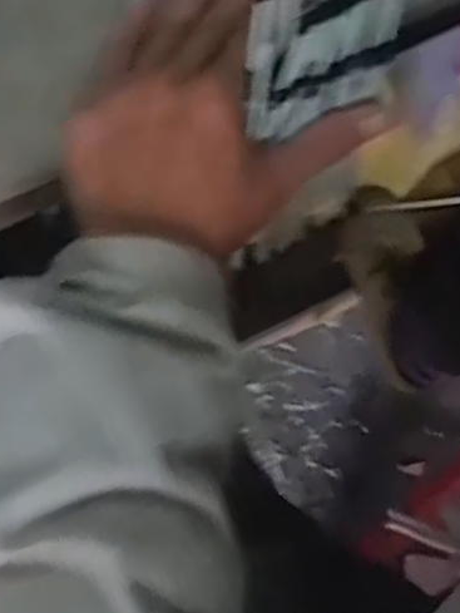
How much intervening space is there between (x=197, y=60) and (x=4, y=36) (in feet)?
0.304

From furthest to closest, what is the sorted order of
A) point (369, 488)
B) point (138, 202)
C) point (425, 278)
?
point (369, 488) → point (425, 278) → point (138, 202)

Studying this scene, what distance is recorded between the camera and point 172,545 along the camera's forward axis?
28.2cm

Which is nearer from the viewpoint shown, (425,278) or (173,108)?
(173,108)

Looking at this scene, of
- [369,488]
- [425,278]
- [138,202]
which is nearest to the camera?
[138,202]

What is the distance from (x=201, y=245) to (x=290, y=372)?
0.821 m

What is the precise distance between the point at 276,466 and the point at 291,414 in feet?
0.212

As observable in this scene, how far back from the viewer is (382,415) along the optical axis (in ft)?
3.672

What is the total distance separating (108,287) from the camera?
308 mm

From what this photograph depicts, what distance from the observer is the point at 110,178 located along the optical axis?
325mm

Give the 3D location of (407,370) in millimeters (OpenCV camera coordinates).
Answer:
(189, 67, 947)

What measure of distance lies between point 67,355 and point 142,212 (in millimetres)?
60

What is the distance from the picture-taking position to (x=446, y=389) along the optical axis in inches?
44.96

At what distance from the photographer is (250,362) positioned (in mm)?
1143

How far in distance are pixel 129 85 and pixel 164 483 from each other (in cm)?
15.0

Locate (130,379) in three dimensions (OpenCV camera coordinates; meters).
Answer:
(-0.031, 0.022, 0.291)

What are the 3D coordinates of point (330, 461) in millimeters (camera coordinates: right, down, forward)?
(124, 187, 1115)

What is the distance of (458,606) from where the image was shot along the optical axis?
460mm

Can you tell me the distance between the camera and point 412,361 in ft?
3.067

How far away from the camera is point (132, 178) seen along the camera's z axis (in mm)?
321

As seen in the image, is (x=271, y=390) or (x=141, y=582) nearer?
(x=141, y=582)

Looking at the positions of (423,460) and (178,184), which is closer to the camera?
(178,184)
